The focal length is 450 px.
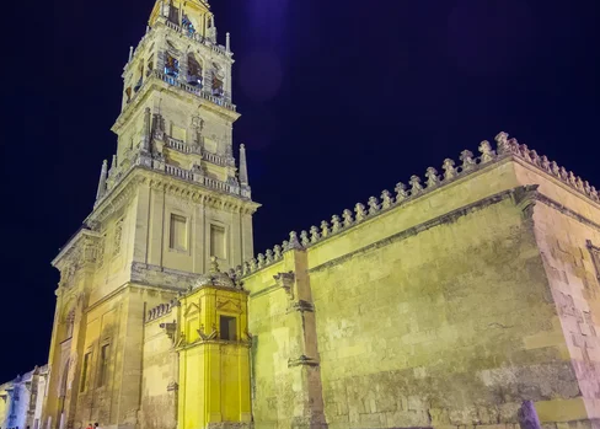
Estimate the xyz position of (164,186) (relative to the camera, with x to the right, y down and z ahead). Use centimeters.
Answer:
(-736, -152, 2443)

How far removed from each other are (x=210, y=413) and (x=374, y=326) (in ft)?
18.8

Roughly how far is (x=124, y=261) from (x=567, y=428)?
19820 mm

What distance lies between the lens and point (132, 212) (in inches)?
928

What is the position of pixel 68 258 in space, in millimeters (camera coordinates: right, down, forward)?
(-15227, 2916, 29487)

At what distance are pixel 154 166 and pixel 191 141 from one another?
3.79 metres

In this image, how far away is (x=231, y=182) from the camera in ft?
90.9

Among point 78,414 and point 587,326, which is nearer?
point 587,326

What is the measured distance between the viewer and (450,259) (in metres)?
11.7

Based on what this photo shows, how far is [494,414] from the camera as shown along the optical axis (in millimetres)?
9821

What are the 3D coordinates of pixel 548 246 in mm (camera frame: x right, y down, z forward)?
(5754, 744, 10524)

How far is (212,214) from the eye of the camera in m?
26.1

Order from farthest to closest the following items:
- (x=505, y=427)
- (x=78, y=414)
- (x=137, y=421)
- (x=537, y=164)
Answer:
(x=78, y=414) → (x=137, y=421) → (x=537, y=164) → (x=505, y=427)

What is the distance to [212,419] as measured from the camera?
13711 millimetres

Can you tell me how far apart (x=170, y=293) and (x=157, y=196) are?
17.5 ft

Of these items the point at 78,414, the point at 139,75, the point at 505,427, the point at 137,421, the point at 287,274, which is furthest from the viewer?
the point at 139,75

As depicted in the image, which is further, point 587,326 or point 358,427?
point 358,427

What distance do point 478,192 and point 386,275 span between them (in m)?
3.46

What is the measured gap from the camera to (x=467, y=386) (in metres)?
10.5

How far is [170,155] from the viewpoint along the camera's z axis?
2641 centimetres

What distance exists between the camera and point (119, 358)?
20302 millimetres

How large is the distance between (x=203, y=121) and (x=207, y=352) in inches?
720

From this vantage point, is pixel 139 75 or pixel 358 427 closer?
pixel 358 427
